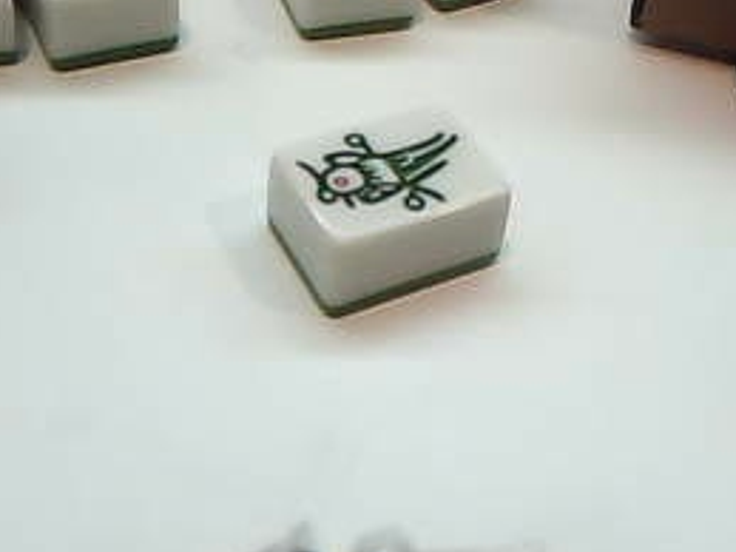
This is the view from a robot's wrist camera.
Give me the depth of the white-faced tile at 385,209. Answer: 26.4 centimetres.
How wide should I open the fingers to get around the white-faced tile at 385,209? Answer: 4.7 centimetres.
